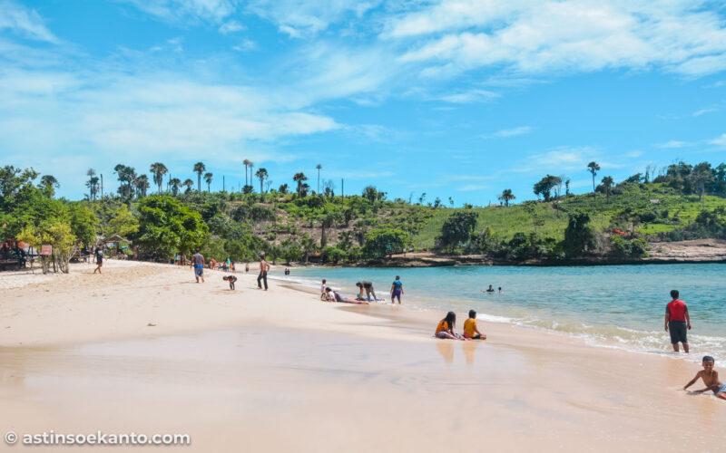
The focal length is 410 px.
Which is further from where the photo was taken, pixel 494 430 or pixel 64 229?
pixel 64 229

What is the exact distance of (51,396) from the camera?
4.62 meters

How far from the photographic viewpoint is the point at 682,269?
210 ft

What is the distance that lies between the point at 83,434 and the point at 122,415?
0.44m

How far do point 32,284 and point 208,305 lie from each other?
39.2 ft

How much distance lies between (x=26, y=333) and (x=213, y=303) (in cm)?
624

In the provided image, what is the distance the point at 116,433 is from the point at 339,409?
2.20 m

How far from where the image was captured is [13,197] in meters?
37.5

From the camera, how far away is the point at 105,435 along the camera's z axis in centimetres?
375

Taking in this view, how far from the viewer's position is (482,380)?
6.46 m

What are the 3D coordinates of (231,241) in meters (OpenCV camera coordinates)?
(-23.18, 2.65, 73.25)

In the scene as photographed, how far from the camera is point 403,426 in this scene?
4.32 meters

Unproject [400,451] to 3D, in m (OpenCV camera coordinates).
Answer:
(0.34, 2.06, 3.78)

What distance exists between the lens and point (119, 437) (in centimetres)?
373

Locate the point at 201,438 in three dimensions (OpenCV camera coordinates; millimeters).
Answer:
(-1479, 1954, 3805)

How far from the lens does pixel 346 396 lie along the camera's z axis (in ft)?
17.0

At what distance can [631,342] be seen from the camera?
11.8 m

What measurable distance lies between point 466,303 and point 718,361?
14.0 m

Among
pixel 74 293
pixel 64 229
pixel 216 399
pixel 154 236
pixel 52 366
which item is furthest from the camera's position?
pixel 154 236

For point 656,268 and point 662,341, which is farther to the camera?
point 656,268

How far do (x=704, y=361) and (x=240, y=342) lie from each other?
837 cm

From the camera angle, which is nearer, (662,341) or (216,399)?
(216,399)

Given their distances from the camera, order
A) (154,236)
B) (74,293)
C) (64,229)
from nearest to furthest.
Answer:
(74,293), (64,229), (154,236)
